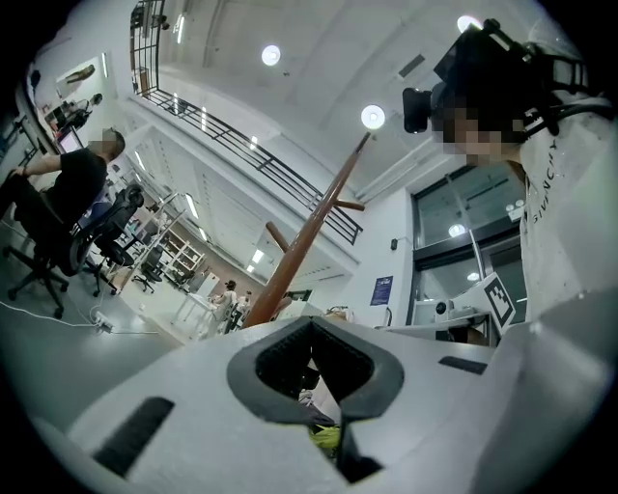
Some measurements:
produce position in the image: no produce in this image
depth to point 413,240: 2.27 metres
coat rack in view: true
